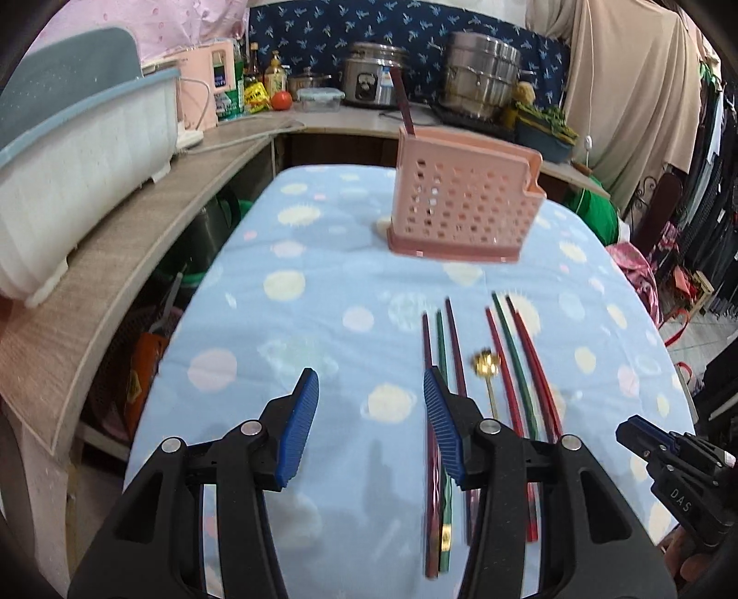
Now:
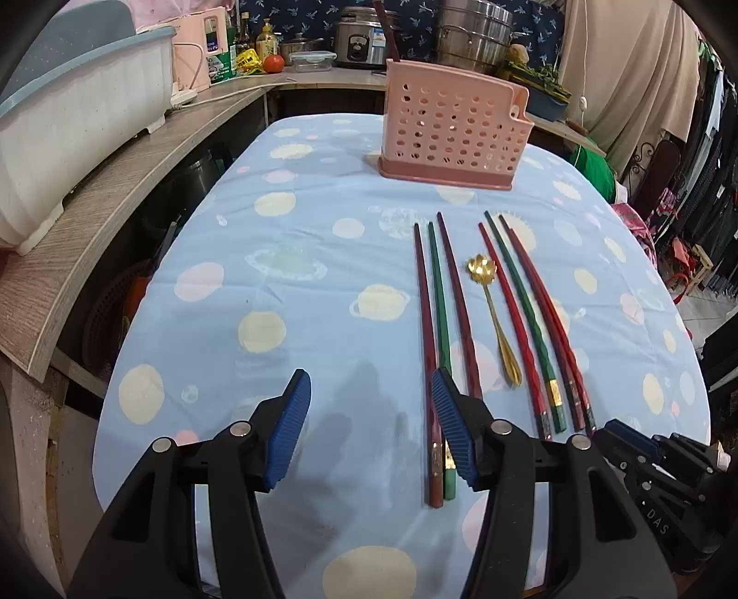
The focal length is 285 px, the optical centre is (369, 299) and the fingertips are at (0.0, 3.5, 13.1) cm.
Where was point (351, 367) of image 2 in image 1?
[361, 467]
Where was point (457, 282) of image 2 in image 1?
[462, 378]
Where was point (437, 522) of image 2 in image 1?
[432, 592]
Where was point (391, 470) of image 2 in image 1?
[394, 551]
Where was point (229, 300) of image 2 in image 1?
[243, 394]
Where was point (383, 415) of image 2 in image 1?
[389, 509]
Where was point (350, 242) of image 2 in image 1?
[360, 335]
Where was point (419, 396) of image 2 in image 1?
[422, 494]
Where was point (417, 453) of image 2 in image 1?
[418, 537]
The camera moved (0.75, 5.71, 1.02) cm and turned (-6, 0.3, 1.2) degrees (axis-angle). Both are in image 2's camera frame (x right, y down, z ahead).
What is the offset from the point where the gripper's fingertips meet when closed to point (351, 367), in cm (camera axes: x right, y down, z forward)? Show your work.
Same point in image 1: (361, 467)
Lens distortion: too large to triangulate
Depth by eye ≈ 17.9 cm
Right of the camera = (x - centre x) * depth / focal length = (351 - 369) * 17.9 / 285 = -1.1 cm
Down from the camera = (y - centre y) * depth / focal length = (367 - 299) * 17.9 / 285 = 4.3 cm
Offset = (right, down, depth) - fingertips = (-1.1, 4.3, 17.9) - (0.0, 3.5, 13.1) = (-1.1, 0.8, 4.8) cm
Would closing now pinch that exact spot? no
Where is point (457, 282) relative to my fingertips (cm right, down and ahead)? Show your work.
Same point in image 1: (462, 378)
Lens distortion: too large to triangulate
Depth by eye ≈ 22.5 cm
Right of the camera ≈ 7.2 cm
Down from the camera ≈ -1.4 cm
Offset = (right, down, depth) - fingertips = (7.2, -1.4, 22.5) - (0.0, 3.5, 13.1) = (7.2, -4.9, 9.4) cm
Would closing now pinch that exact spot? no
